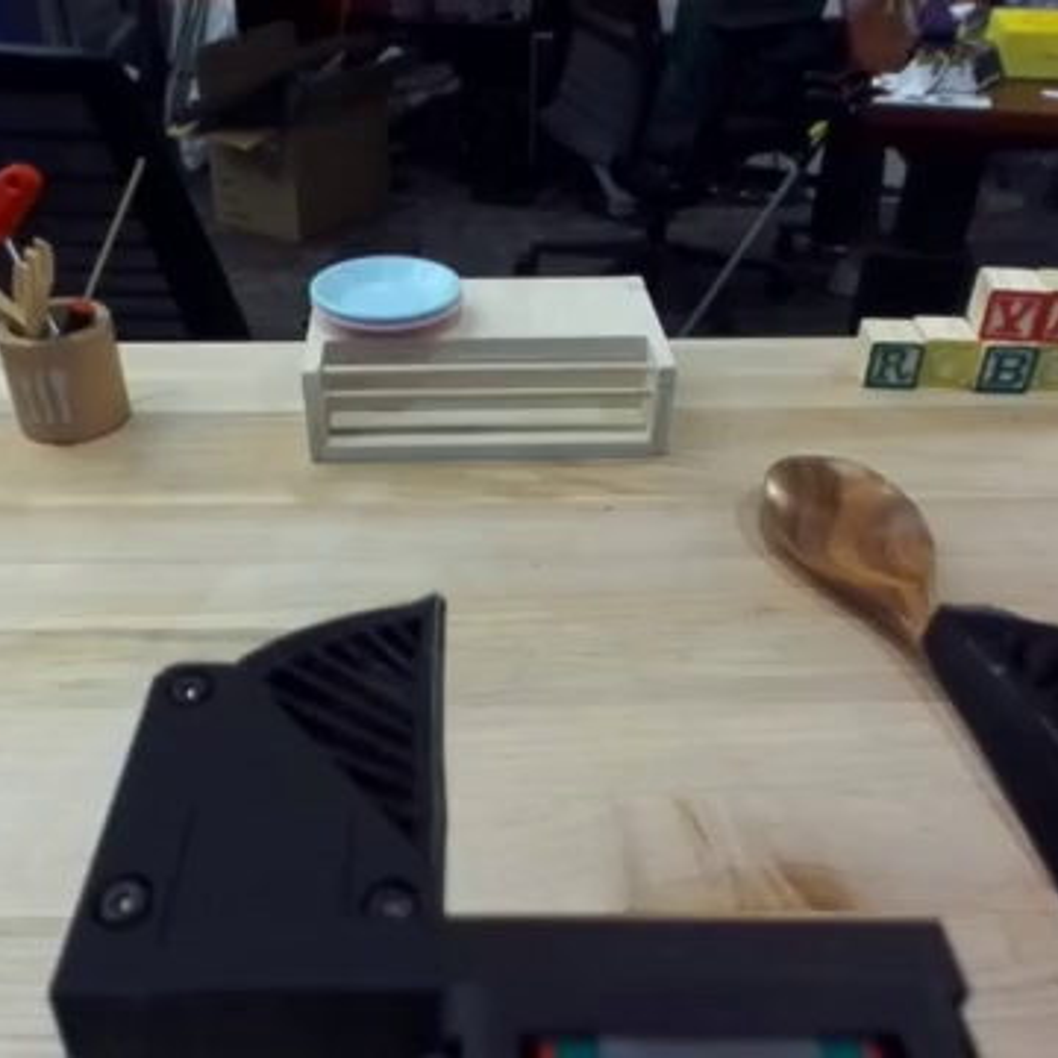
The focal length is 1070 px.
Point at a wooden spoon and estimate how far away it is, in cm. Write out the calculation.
Location: (841, 518)
Edge pixels: (772, 471), (933, 589)
Apparent span = √((933 − 772)² + (589 − 471)²) = 200 px
True span ≈ 8.9 cm
Distance from the camera = focal length × true span ÷ apparent span = 1070 × 8.9 ÷ 200 = 47.6 cm
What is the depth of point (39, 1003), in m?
0.312
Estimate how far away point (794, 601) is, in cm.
45.5
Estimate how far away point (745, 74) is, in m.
2.099
